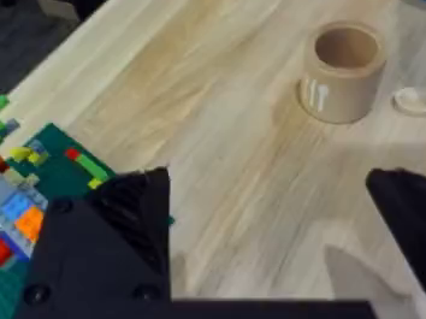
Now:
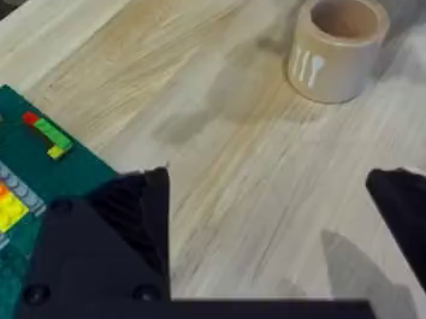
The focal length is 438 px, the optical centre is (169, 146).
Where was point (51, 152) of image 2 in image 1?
[91, 184]
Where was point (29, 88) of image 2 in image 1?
[70, 124]
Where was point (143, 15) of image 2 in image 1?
[167, 47]
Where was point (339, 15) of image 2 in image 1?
[342, 44]
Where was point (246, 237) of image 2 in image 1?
[262, 254]
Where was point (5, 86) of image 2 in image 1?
[50, 124]
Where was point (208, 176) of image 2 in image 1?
[229, 198]
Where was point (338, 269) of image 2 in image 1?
[346, 281]
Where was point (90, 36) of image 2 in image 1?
[121, 71]
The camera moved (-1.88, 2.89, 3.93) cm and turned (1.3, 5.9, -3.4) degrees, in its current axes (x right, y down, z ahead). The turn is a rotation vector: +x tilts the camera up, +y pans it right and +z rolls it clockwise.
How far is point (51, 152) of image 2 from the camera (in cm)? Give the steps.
Same point in image 1: (91, 184)
Lens distortion: small
Without the rotation = (91, 184) rotated by (-1.3, -5.9, 3.4) degrees = (41, 189)
Parallax in y = 189 − 152 = 37 px
Pixels from centre = 189 − 146 = 43 px
Depth = (focal length × move down − pixels from centre × move ahead) ÷ parallax = (438 × 2.89 − 43 × 3.93) ÷ 37 = (1265.82 − 168.99) ÷ 37 = 1096.83 ÷ 37 = 29.6 cm
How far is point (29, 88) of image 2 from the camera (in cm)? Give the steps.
Same point in image 1: (70, 124)
Lens distortion: small
Without the rotation = (70, 124) rotated by (-1.3, -5.9, 3.4) degrees = (23, 126)
Parallax in y = 126 − 88 = 38 px
Pixels from centre = 126 − 146 = -20 px
Depth = (focal length × move down − pixels from centre × move ahead) ÷ parallax = (438 × 2.89 − (-20) × 3.93) ÷ 38 = (1265.82 − (-78.6)) ÷ 38 = 1344.42 ÷ 38 = 35.4 cm
